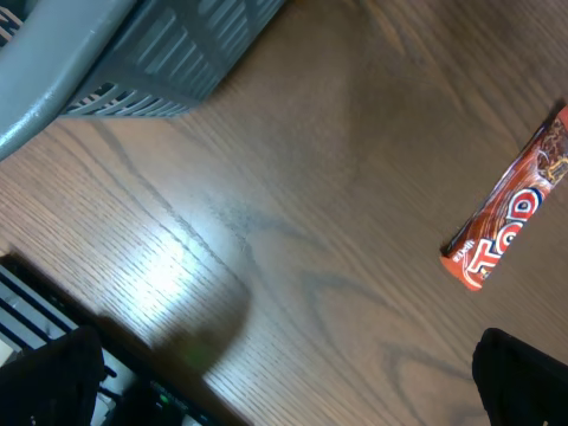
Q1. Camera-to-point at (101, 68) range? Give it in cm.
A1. 12.9 cm

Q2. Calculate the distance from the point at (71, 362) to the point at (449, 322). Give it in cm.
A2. 37.3 cm

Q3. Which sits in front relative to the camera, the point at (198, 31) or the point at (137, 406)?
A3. the point at (198, 31)

